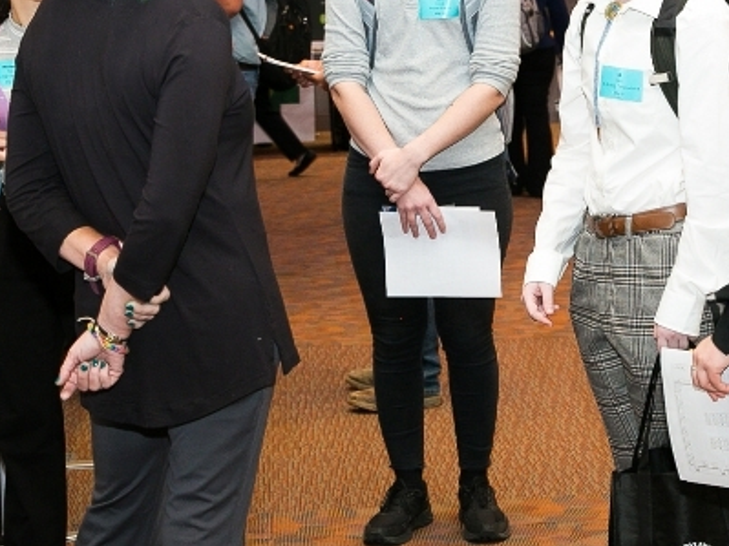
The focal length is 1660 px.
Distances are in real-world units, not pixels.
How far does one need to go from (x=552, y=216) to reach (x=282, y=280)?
14.4 feet

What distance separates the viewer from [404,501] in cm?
374

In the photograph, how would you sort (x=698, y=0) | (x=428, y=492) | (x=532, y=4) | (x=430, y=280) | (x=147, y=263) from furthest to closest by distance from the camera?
(x=532, y=4), (x=428, y=492), (x=430, y=280), (x=698, y=0), (x=147, y=263)

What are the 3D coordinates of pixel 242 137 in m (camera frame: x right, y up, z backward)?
(-0.16, 0.18, -2.16)

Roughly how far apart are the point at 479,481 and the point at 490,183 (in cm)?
68

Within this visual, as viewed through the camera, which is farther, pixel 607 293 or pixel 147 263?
pixel 607 293

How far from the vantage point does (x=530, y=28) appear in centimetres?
862

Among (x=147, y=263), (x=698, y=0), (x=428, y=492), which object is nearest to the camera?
(x=147, y=263)

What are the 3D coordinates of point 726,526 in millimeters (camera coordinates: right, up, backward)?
(545, -383, -2516)

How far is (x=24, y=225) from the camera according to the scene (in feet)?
7.32

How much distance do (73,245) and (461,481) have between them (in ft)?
5.91

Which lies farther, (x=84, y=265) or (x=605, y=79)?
(x=605, y=79)

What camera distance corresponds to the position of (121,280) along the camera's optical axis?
2.04 m

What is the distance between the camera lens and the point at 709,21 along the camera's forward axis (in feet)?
7.74

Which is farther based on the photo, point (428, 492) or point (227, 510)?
point (428, 492)

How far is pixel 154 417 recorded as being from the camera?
213cm

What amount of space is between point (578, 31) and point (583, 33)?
27 mm

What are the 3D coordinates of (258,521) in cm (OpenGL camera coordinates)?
(-25, -59, -394)

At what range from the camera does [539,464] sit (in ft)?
14.1

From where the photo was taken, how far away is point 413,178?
3386 mm

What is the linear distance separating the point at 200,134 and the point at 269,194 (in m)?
7.67

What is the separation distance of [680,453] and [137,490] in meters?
0.76

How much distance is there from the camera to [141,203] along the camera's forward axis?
202cm
